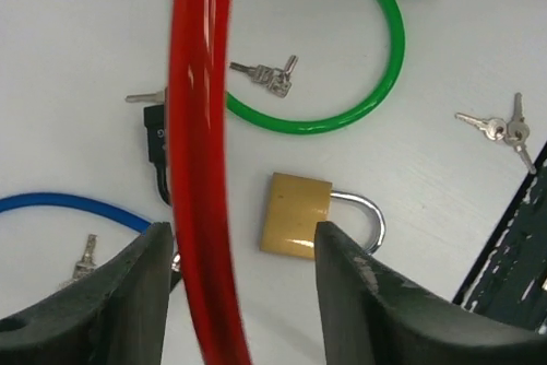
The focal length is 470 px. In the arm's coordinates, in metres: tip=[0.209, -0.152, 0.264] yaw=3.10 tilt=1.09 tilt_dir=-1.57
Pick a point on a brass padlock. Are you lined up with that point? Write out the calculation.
Brass padlock: pixel (301, 196)
Spot straight below the gripper: (243, 229)
Gap right in the picture ≈ 0.028 m
Gap up in the picture ≈ 0.046 m
Picture right, in the arm's axes = (cos(yaw), sin(yaw)) = (cos(3.10), sin(3.10)) = (-0.999, 0.042)
Picture up, in the arm's axes = (-sin(yaw), cos(yaw)) = (-0.042, -0.999)
Move = gap right * picture right + gap up * picture up = 0.028 * (-0.999, 0.042) + 0.046 * (-0.042, -0.999) = (-0.030, -0.045) m
Target = tip + move = (0.209, -0.152) + (-0.030, -0.045) = (0.179, -0.197) m
Distance to move = sqrt((-0.030)^2 + (-0.045)^2) = 0.054 m
Lined up (within 0.02 m)? 0.054 >= 0.02, so no
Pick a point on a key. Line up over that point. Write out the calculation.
Key: pixel (491, 125)
Spot straight below the gripper: (243, 229)
Gap right in the picture ≈ 0.195 m
Gap up in the picture ≈ 0.108 m
Picture right, in the arm's axes = (cos(yaw), sin(yaw)) = (cos(3.10), sin(3.10)) = (-0.999, 0.042)
Picture up, in the arm's axes = (-sin(yaw), cos(yaw)) = (-0.042, -0.999)
Move = gap right * picture right + gap up * picture up = 0.195 * (-0.999, 0.042) + 0.108 * (-0.042, -0.999) = (-0.199, -0.100) m
Target = tip + move = (0.209, -0.152) + (-0.199, -0.100) = (0.010, -0.252) m
Distance to move = sqrt((-0.199)^2 + (-0.100)^2) = 0.223 m
Lined up to begin with (within 0.02 m)? 0.223 >= 0.02, so no
